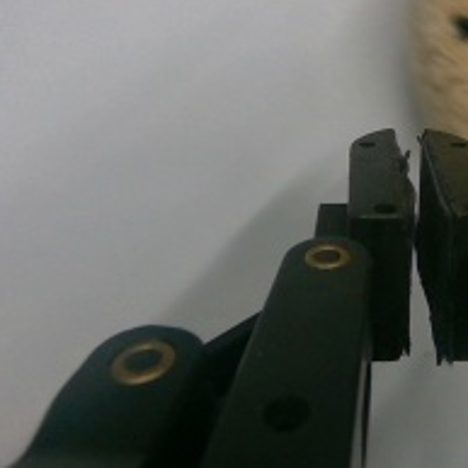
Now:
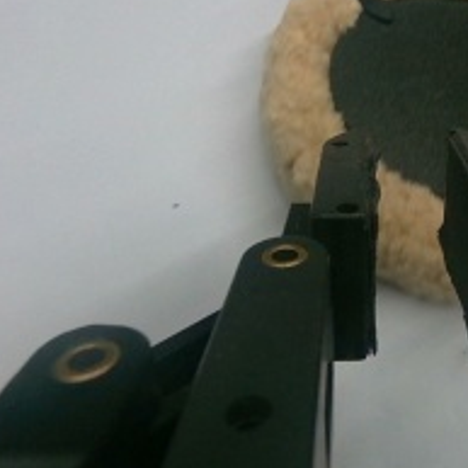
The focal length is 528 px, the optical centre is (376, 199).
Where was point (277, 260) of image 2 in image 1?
on the gripper
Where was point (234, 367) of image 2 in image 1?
on the gripper
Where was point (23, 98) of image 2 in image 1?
out of view
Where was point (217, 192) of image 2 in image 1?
out of view
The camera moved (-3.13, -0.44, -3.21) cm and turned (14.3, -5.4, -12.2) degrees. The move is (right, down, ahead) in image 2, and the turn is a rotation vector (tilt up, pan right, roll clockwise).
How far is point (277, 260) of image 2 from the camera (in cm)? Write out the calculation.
Match in image 1: it moves with the camera, so can't triangulate
Depth ~ 7.8 cm
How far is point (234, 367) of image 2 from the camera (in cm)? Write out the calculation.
Match in image 1: it moves with the camera, so can't triangulate
Depth ~ 5.7 cm
